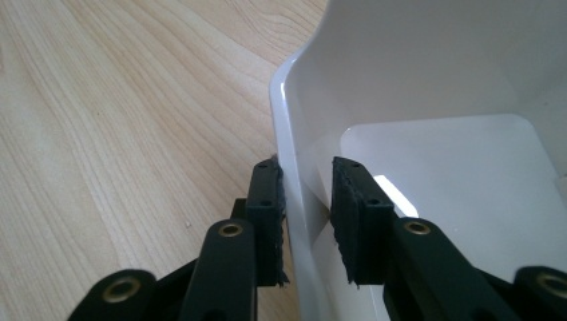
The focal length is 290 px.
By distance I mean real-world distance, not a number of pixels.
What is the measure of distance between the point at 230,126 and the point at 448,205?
4.88 inches

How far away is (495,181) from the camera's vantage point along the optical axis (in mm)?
161

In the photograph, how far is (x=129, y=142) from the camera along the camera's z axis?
0.154 meters

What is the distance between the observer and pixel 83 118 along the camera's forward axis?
0.157 metres

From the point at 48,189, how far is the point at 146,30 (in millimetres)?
109

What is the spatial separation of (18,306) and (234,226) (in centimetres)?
12.3

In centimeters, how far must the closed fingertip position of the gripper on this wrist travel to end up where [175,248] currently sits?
7.3

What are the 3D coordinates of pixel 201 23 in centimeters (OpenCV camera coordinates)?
(-5.3, -8.9, 18.9)

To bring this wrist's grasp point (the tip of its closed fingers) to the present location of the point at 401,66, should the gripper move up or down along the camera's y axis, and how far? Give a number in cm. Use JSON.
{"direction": "up", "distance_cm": 5.3}

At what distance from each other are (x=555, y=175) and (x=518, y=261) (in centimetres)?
6.4

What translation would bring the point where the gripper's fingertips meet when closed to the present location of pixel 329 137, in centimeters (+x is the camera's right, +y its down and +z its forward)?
(1.6, -1.9, 4.5)

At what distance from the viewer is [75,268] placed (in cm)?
13.0

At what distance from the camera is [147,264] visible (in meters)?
0.133

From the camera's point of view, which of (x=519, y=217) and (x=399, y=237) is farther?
(x=519, y=217)

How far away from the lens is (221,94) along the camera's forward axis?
0.170 metres

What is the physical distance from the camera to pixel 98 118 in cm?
15.8

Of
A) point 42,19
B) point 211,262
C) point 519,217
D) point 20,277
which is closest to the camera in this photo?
point 211,262

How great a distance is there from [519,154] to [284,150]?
153mm

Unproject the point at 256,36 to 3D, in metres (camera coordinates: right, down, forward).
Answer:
(-0.017, -0.080, 0.188)

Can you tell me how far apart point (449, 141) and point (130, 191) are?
6.98 inches

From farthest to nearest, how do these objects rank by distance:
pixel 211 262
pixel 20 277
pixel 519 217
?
1. pixel 519 217
2. pixel 20 277
3. pixel 211 262

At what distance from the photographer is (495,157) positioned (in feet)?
0.544

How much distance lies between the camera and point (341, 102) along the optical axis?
0.507 feet

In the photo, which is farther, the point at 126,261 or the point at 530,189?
the point at 530,189

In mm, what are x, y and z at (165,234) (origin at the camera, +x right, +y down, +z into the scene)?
(-56, 36, 139)

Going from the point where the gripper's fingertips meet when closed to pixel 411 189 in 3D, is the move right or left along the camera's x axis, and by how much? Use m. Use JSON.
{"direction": "right", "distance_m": 0.060}

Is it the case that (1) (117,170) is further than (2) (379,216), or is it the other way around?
(1) (117,170)
